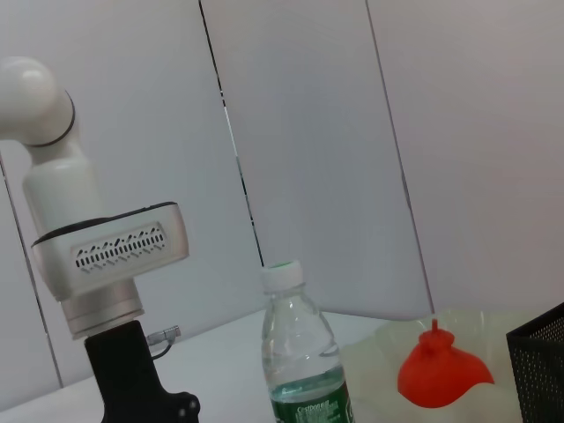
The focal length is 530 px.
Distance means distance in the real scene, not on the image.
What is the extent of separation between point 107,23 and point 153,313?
0.503m

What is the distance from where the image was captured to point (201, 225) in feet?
3.239

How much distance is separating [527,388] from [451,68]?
39.3 cm

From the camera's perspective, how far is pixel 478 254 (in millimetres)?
651

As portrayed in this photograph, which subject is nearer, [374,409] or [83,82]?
[374,409]

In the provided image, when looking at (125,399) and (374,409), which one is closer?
(125,399)

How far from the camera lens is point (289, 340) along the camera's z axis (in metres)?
0.388

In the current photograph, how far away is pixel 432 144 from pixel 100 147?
0.545 m

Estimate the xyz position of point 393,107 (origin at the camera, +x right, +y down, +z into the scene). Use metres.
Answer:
(0.138, -0.137, 0.701)

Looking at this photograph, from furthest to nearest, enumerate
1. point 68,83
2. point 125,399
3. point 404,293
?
point 68,83
point 404,293
point 125,399

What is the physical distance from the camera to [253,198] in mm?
1025

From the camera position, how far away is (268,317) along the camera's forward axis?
0.403 m

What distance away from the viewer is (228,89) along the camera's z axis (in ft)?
3.285

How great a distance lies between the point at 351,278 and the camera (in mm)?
852

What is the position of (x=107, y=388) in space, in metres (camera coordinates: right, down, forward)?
(-0.131, 0.127, 0.389)

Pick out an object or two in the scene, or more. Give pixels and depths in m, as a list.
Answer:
- bottle (304, 357): 0.385 m

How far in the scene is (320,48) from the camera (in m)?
0.783

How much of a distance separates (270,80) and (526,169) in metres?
0.462
